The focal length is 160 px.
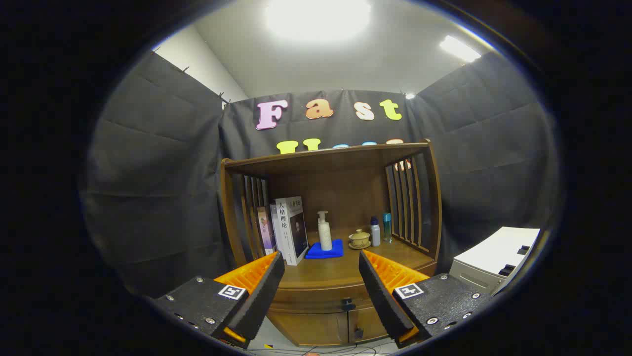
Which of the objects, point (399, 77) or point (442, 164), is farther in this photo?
point (399, 77)

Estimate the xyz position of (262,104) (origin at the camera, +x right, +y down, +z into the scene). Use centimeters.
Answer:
(-47.8, -76.5, 112.5)

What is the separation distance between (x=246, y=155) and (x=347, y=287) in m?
1.078

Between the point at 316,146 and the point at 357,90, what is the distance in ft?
2.492

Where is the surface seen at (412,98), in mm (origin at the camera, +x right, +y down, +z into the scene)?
(931, -997, 1202)

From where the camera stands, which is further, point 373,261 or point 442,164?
point 442,164

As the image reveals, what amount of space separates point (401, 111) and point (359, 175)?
101.8cm

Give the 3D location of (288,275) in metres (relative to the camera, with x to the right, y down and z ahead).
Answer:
(-0.097, 0.316, 0.410)

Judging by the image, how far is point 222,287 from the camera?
0.061 metres

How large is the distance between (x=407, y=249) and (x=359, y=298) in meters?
0.270

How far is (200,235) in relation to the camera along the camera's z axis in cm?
70.7

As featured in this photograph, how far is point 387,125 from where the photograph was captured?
1.138 metres

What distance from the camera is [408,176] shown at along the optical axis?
1.626 ft

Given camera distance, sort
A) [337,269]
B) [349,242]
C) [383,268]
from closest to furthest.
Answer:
1. [383,268]
2. [337,269]
3. [349,242]

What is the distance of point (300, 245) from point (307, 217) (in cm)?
17.3

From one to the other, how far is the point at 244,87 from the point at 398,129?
2.261 meters

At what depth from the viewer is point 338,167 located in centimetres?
59.8

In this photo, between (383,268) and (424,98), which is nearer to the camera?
(383,268)

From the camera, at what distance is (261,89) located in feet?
6.474

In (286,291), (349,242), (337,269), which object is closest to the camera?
(286,291)

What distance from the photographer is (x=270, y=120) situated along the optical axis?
3.614 ft

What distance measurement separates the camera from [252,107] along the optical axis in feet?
3.668

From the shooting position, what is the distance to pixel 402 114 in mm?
1172
